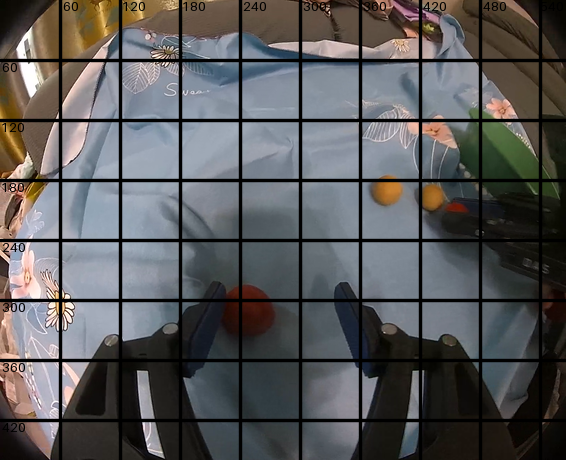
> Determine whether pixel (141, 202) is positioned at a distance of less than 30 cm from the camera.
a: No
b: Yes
b
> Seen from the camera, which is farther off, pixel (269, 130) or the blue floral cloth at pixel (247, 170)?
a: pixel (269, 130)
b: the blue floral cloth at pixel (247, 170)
a
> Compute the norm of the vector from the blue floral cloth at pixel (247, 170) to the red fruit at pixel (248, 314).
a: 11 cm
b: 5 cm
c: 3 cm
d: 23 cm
a
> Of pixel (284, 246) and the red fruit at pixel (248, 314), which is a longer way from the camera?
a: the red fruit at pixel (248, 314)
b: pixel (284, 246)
b
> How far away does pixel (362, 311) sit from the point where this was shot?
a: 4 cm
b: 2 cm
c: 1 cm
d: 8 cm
d
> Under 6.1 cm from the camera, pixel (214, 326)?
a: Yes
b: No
b
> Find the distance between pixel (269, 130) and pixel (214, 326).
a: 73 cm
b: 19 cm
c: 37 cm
b
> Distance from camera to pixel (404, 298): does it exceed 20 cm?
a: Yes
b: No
b
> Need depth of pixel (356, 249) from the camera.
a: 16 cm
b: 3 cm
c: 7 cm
a
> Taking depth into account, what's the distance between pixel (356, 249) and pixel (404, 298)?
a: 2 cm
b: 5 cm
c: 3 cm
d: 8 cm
b
